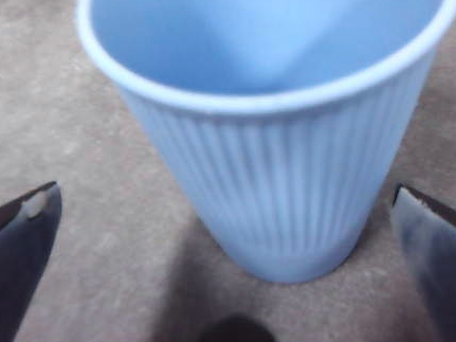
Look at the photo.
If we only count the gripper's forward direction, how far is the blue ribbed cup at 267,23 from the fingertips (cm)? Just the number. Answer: 3.8
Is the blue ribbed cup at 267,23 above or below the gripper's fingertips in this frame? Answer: above
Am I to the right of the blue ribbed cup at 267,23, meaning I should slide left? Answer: no
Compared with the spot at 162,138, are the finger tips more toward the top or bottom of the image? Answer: bottom
